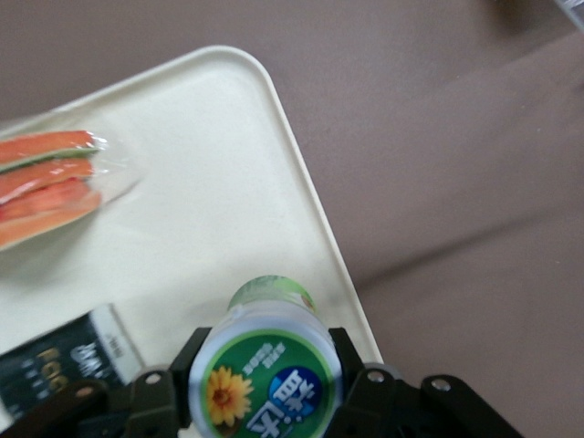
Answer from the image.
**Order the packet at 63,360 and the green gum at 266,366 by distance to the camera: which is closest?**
the green gum

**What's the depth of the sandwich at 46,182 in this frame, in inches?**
about 7.6in

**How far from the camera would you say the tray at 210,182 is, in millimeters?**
about 230mm

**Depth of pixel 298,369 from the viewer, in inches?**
about 4.7in

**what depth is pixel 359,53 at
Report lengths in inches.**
about 8.9in

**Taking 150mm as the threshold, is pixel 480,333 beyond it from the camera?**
yes

